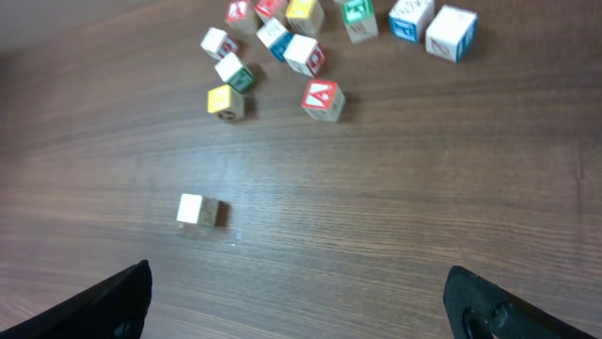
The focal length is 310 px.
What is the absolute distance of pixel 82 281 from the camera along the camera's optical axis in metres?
0.411

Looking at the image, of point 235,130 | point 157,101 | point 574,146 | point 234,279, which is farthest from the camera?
point 157,101

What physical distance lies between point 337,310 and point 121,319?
8.78 inches

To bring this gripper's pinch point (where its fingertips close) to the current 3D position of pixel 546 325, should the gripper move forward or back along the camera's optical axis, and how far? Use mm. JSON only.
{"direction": "back", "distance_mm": 35}

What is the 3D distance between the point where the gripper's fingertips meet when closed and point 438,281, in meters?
0.196

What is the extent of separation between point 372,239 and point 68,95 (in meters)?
0.603

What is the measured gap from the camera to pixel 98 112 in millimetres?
505

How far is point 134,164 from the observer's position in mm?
432

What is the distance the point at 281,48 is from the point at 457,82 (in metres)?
0.193

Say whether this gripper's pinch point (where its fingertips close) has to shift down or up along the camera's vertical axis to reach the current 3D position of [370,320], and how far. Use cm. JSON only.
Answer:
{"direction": "down", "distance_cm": 9.4}

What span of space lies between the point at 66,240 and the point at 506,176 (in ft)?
1.841

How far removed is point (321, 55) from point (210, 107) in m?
0.141

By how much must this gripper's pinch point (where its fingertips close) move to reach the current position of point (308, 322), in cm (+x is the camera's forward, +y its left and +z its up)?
(18.2, -0.9, -10.6)

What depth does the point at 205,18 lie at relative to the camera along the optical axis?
1.496ft

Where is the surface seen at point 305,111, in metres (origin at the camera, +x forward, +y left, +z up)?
(0.340, -0.008, 0.063)

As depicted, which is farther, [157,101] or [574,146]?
[157,101]

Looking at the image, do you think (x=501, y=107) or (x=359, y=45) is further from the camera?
(x=359, y=45)

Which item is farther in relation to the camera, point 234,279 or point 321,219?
point 234,279

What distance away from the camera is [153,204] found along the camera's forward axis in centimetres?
39.5

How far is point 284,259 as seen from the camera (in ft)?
0.994

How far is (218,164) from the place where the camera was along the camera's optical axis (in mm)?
369

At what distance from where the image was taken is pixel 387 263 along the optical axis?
0.865 feet

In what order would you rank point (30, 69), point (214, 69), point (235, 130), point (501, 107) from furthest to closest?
point (30, 69) > point (214, 69) > point (235, 130) > point (501, 107)

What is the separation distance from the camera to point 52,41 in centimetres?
64.7

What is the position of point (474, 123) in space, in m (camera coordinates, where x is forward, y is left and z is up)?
(0.265, -0.155, 0.039)

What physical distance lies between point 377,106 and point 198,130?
9.07 inches

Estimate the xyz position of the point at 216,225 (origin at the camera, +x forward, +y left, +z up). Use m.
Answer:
(0.346, 0.092, -0.065)
